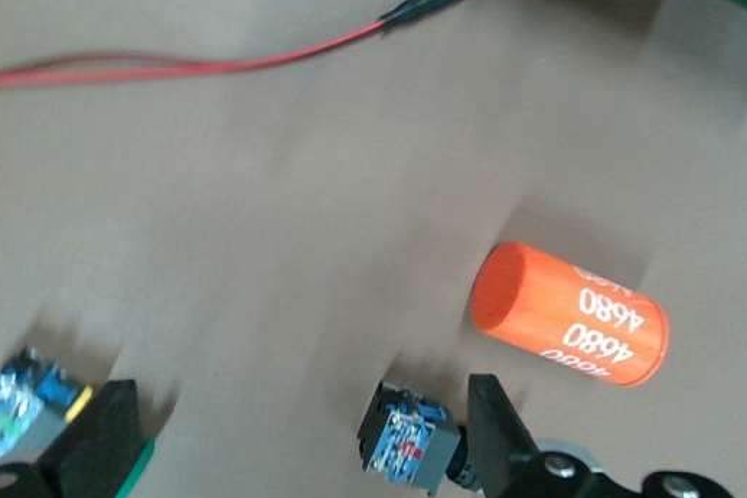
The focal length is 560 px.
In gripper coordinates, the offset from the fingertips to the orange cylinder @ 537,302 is 4 inches to the right, 0 inches up and 3 inches forward.
